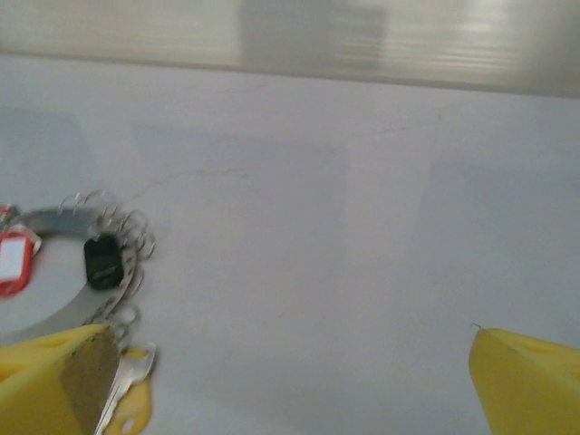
Between the point at [134, 189] and the point at [61, 311], the greater distance from the camera belongs to the point at [134, 189].
Between the red tag located at [13, 258] and the point at [420, 304], the greater distance from the camera belongs to the red tag located at [13, 258].
Between the point at [464, 71] and the black tag located at [101, 263], the greater distance from the camera belongs to the point at [464, 71].
